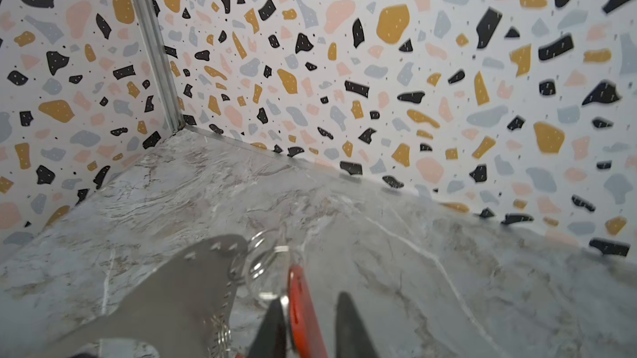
Is the separation between the red tag located at (307, 337) and the tool tip below 3 centimeters?
=> yes
